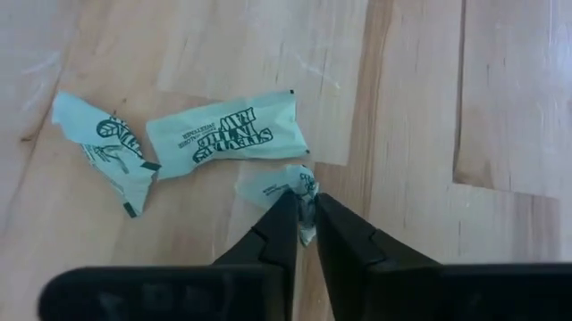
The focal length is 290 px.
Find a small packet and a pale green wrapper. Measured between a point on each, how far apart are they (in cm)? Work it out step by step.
Small packet: at (243, 128), depth ~ 12.0 cm
Pale green wrapper: at (261, 190), depth ~ 11.7 cm
Offset across the image ~ 2.6 cm
Depth offset = 12.0 - 11.7 = 0.3 cm
Straight-line distance = sqrt(offset across the image**2 + depth offset**2) = sqrt(2.6**2 + 0.3**2) = 2.6 cm
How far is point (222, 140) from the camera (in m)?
0.12
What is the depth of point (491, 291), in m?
0.04
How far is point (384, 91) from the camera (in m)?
0.13
